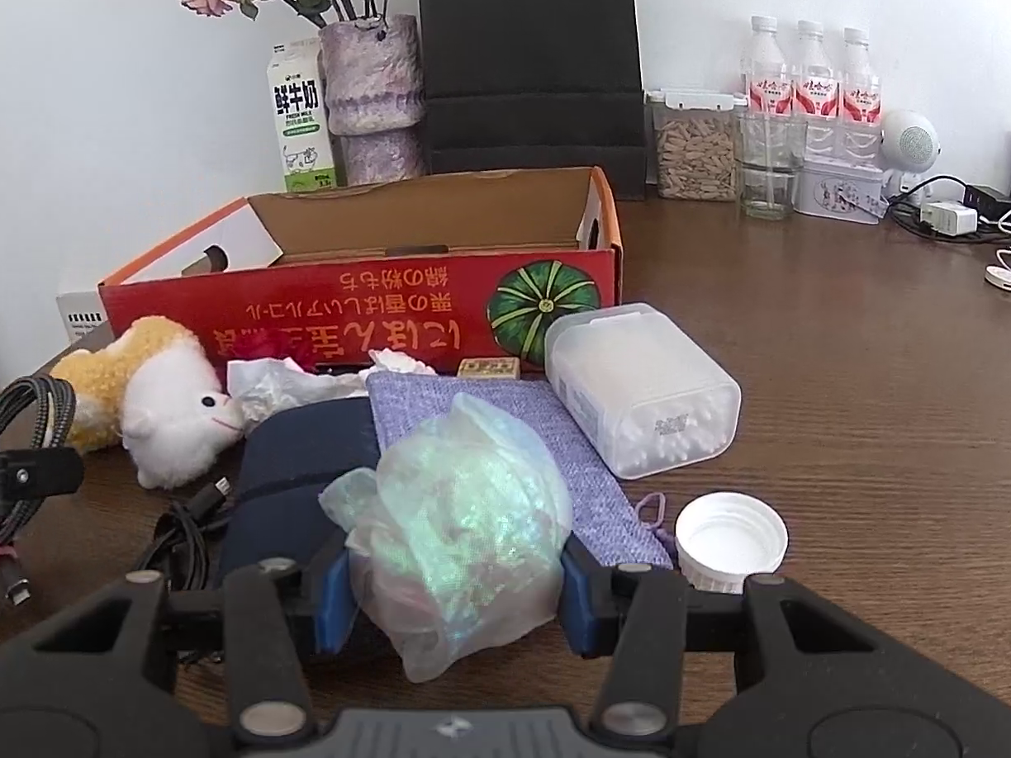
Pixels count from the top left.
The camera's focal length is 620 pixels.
Question: The vase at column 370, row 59 is the goal; which way does the translucent plastic bag at column 457, row 528 move relative to the camera: farther or closer? Format: JSON
Answer: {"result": "farther"}

Question: As seen in the frame, should the vase be carried up or down to reach the translucent plastic bag at column 457, row 528? Format: JSON
Answer: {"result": "down"}

Question: Is the translucent plastic bag at column 457, row 528 over 6 cm wide? Format: JSON
Answer: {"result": false}

